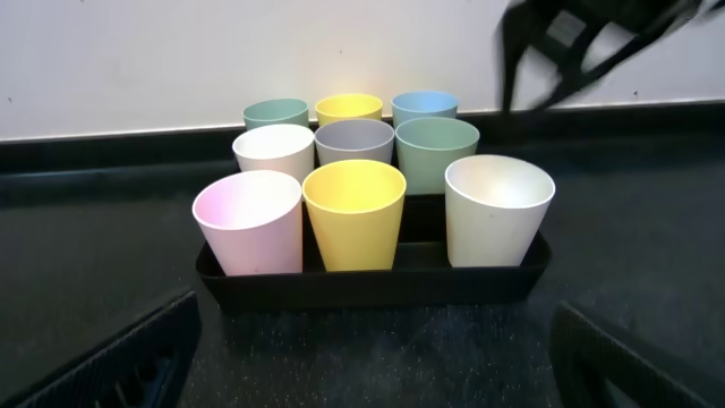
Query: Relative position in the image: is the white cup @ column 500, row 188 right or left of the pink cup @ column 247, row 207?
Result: Right.
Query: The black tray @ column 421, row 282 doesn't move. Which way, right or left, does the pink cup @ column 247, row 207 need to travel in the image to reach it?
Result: Right.
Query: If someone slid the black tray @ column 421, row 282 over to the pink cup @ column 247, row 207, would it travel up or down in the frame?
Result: Up.
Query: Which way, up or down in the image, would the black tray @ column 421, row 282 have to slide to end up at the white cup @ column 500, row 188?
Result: Up.
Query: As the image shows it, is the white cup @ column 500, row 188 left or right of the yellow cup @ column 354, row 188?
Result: Right.
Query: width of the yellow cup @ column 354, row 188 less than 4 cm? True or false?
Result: False.
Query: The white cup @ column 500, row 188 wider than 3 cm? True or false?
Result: True.
